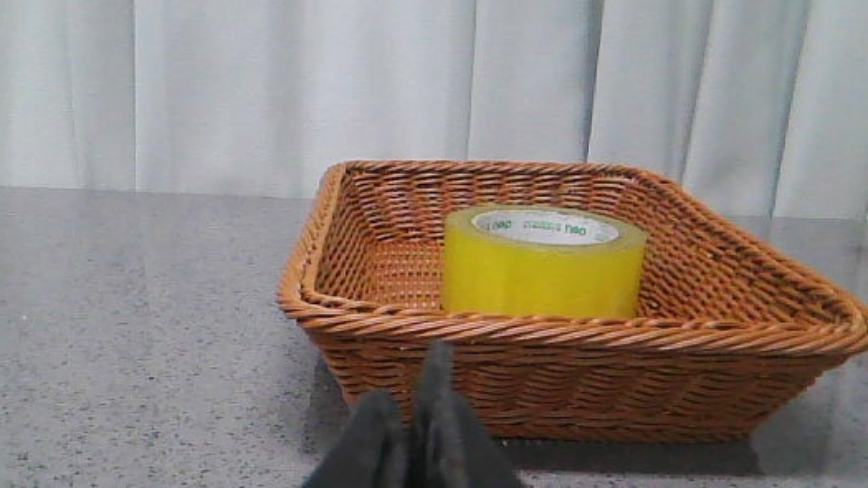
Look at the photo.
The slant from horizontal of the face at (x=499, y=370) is 57°.
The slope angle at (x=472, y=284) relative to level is 89°.
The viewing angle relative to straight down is 74°.
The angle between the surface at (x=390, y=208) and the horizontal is 72°.
